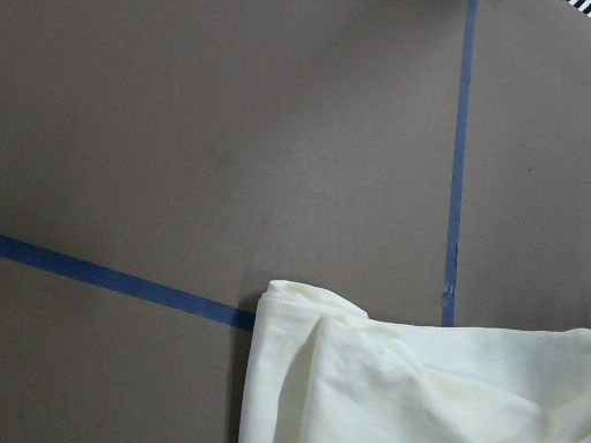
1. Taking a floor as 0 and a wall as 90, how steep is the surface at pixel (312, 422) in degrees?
10°.
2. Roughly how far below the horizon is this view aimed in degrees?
57°.
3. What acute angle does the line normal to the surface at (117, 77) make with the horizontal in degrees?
90°.
